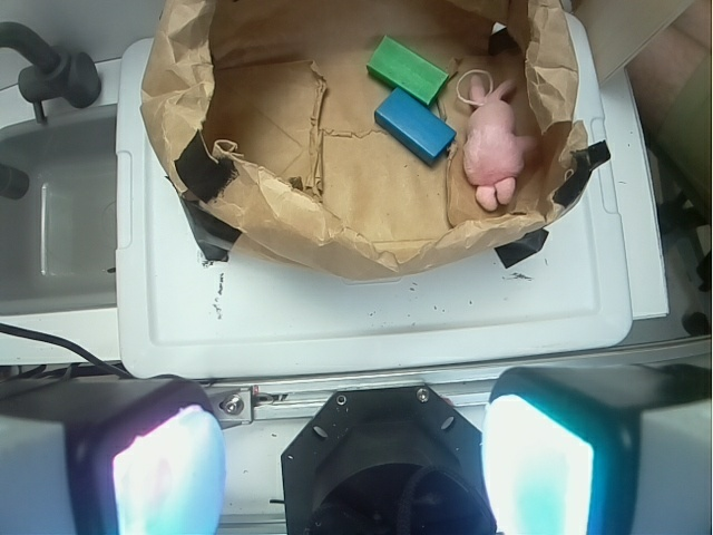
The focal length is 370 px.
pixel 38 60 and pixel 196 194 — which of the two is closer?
pixel 196 194

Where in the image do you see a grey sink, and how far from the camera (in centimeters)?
[57, 212], 32.6 centimeters

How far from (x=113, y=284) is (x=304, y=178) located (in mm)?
190

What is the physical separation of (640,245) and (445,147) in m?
0.190

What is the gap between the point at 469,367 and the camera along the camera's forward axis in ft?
0.943

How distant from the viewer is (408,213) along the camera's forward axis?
0.972 feet

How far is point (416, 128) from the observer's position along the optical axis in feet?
0.936

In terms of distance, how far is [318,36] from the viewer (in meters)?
0.298

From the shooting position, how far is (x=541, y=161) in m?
0.256

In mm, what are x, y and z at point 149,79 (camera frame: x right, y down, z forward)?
(-107, -109, 199)

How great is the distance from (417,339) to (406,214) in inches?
3.92

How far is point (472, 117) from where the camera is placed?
28.4 cm

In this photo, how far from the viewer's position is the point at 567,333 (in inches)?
11.22

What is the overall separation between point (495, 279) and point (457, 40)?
202 millimetres

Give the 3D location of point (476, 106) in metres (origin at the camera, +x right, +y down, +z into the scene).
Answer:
(0.109, -0.132, 0.285)

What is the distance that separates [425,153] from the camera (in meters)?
0.285

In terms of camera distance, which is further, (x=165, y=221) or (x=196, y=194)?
(x=165, y=221)
